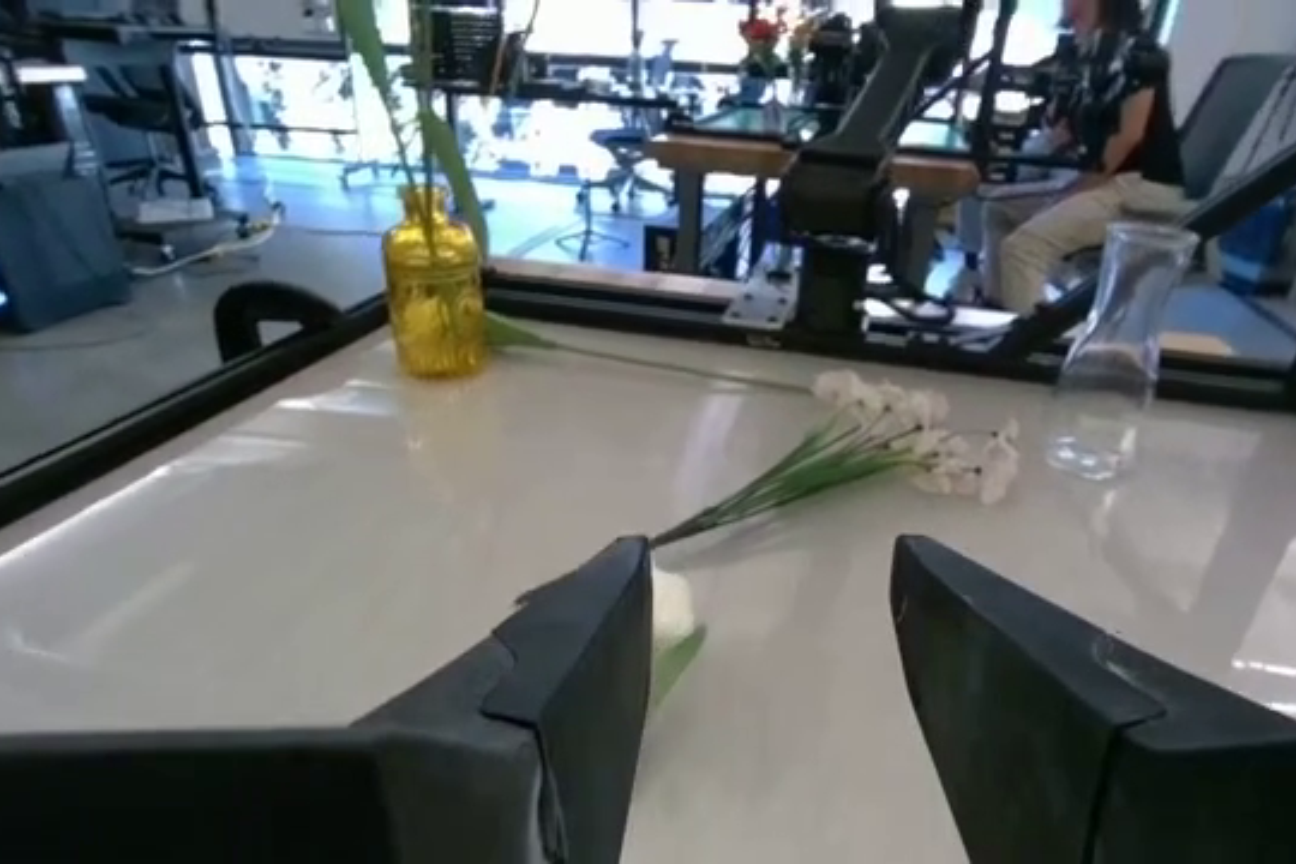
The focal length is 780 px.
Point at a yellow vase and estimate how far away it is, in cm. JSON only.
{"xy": [435, 296], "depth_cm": 52.3}
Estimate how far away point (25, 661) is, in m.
0.295
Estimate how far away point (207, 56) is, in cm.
394.4
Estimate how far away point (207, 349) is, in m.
2.648
